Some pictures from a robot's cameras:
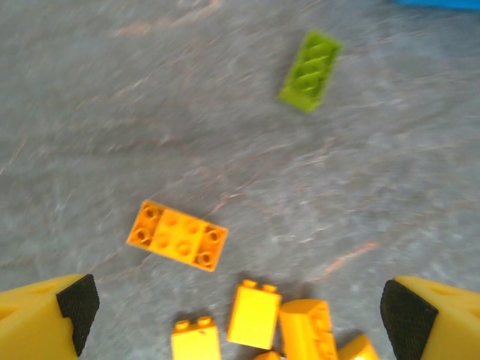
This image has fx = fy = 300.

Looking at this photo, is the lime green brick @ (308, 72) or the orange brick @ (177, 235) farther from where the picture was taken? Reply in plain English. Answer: The lime green brick lies farther out.
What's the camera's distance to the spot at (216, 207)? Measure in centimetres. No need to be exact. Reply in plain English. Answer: 24cm from the camera.
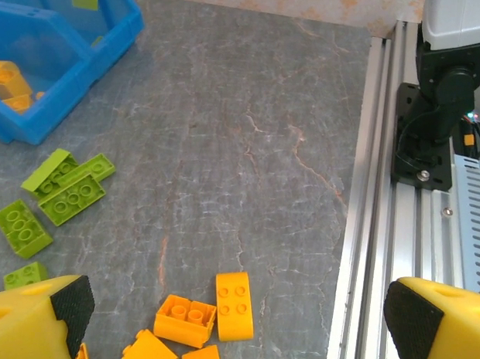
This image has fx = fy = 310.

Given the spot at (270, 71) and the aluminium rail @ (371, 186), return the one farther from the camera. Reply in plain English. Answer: That would be the spot at (270, 71).
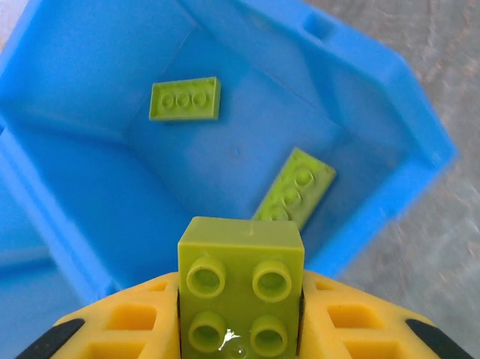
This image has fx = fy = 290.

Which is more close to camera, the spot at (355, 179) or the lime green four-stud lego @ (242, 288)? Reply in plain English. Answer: The lime green four-stud lego @ (242, 288) is the nearer one.
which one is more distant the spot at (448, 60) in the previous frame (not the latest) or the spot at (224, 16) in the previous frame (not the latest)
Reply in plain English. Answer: It's the spot at (224, 16) in the previous frame (not the latest).
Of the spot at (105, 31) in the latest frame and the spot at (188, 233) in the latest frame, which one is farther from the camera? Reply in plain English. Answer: The farther one is the spot at (105, 31) in the latest frame.
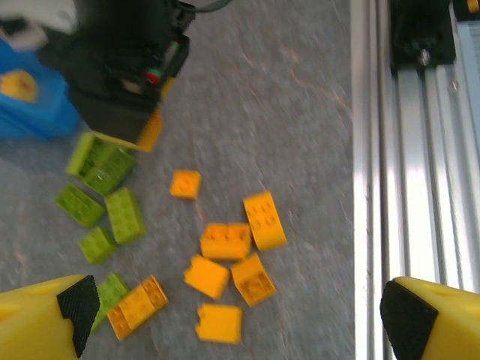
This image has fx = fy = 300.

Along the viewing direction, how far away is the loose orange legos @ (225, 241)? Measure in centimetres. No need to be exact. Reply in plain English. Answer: Maybe 30cm.
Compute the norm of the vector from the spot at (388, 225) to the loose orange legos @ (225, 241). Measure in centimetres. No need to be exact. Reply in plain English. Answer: Close to 17cm.
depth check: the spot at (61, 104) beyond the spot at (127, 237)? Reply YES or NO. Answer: YES.
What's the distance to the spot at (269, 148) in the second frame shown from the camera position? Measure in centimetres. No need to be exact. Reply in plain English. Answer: 42cm or so.
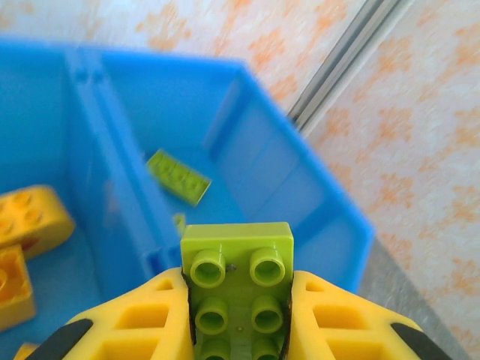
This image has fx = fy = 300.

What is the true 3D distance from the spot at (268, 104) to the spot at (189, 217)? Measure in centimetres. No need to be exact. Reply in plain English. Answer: I get 13cm.
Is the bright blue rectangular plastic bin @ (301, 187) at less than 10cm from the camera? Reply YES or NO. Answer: NO.
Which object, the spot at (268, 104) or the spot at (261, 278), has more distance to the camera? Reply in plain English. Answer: The spot at (268, 104), I'd say.
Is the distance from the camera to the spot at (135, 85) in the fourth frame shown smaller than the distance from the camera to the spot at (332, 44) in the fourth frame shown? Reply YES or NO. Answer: YES.
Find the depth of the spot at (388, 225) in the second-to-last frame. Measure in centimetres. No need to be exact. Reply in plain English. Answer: 30cm.
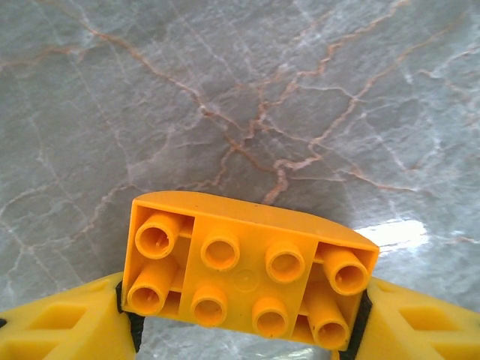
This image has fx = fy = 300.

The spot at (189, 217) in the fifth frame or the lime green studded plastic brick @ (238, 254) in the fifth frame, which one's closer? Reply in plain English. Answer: I'd say the lime green studded plastic brick @ (238, 254) in the fifth frame.
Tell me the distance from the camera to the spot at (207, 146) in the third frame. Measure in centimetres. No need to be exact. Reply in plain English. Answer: I'd estimate 25cm.
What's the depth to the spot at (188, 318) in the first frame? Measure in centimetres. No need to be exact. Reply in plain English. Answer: 22cm from the camera.
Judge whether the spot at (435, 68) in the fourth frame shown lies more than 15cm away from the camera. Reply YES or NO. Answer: YES.
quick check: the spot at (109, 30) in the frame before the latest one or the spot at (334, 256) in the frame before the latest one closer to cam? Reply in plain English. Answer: Pretty sure it's the spot at (334, 256) in the frame before the latest one.
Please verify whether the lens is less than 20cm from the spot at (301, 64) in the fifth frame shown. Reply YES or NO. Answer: NO.
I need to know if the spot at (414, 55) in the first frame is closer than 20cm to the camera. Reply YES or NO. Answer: NO.
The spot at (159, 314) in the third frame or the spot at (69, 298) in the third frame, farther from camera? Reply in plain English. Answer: That's the spot at (69, 298) in the third frame.
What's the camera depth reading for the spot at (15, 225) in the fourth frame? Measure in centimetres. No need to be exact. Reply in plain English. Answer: Around 42cm.
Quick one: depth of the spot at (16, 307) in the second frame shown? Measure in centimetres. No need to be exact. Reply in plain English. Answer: The camera is 7cm from the spot at (16, 307) in the second frame shown.
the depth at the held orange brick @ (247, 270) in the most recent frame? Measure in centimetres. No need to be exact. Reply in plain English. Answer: The depth is 7cm.
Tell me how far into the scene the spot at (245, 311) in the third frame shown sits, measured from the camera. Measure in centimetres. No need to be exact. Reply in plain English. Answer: Close to 8cm.
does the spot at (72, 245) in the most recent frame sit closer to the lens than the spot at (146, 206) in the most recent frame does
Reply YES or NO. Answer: NO.
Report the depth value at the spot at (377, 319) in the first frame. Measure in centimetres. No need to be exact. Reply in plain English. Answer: 24cm, roughly.
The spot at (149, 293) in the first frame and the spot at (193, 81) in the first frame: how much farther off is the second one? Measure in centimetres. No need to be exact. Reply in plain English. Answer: The spot at (193, 81) in the first frame is farther by 3cm.
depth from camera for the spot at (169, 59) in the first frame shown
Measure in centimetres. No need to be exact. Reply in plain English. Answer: That's 25cm.
